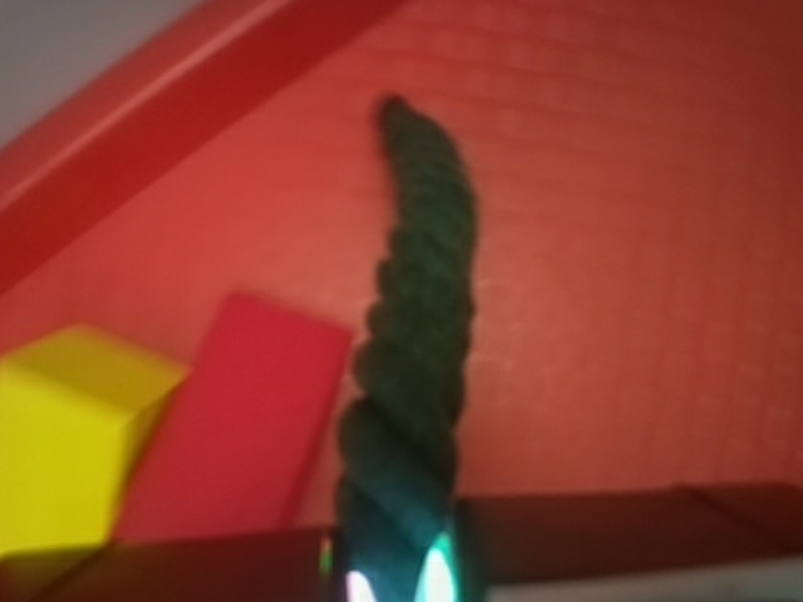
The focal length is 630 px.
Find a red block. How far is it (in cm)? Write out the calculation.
Position in the image: (230, 453)
Edges: (168, 409), (310, 462)
Span in the image = √((310 - 168)² + (462 - 409)²) = 152 px
Actual span ≈ 3.1 cm
Depth = focal length × actual span / span in the image = 630 × 3.1 / 152 = 12.8 cm
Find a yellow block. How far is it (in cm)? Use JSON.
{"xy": [73, 404], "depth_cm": 11.9}
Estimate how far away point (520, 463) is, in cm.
14.1
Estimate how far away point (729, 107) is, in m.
0.142
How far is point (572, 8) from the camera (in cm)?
14.3
